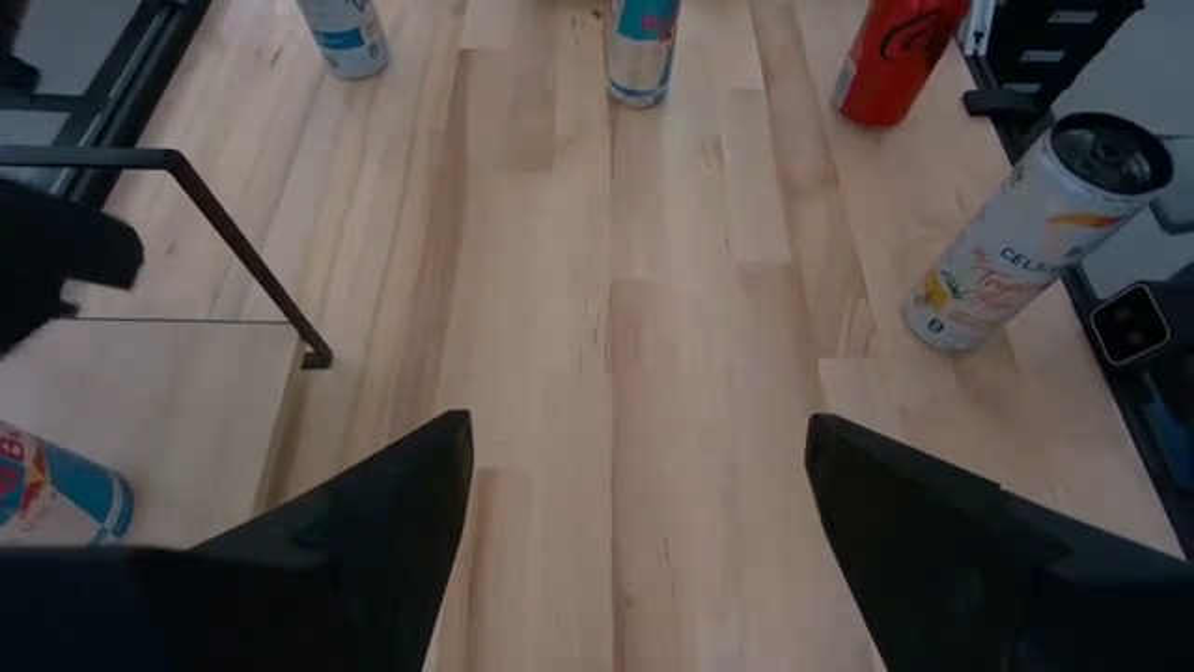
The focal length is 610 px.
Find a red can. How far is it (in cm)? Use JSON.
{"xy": [909, 27], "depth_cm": 44.1}
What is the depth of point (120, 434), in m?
0.32
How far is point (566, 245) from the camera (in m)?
0.45
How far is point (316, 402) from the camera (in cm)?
38.4
